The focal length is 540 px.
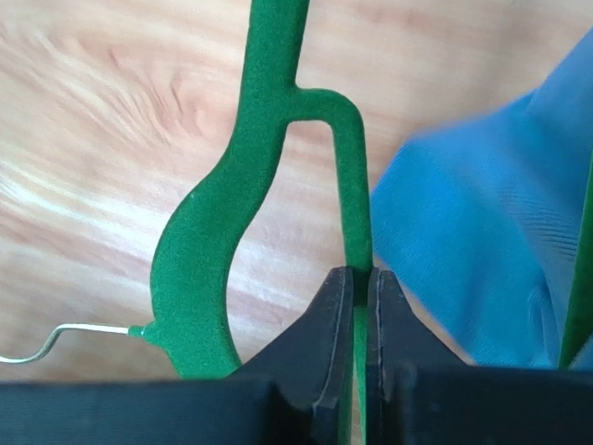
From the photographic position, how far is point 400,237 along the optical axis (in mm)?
276

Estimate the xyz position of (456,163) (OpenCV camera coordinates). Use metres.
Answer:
(0.080, -0.029, 0.261)

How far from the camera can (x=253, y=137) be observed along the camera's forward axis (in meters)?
0.12

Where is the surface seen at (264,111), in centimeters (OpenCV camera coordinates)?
(-0.7, -2.4, 11.9)

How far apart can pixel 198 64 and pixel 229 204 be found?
0.20 meters

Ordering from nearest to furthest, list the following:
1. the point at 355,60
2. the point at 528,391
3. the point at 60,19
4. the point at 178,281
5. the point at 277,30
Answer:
the point at 528,391
the point at 277,30
the point at 178,281
the point at 355,60
the point at 60,19

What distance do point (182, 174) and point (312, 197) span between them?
0.242 feet

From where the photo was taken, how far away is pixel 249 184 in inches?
4.88

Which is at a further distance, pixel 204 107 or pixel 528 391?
pixel 204 107

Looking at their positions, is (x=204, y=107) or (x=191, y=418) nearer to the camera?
(x=191, y=418)

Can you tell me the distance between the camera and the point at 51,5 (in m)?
0.32

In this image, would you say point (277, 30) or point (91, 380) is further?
point (91, 380)

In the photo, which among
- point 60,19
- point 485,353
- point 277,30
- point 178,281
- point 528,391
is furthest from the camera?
point 60,19

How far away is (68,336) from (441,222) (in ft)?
0.70

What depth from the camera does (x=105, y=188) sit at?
1.028ft

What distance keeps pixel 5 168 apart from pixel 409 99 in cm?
23.0

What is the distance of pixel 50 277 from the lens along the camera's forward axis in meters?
0.32

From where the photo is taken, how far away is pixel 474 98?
27.8 cm

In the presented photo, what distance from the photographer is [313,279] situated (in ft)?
0.95

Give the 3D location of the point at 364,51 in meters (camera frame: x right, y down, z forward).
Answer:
(0.038, -0.092, 0.290)

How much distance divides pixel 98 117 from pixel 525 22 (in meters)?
0.24

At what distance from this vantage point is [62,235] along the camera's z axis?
12.48 inches

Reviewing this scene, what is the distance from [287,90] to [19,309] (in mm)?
265
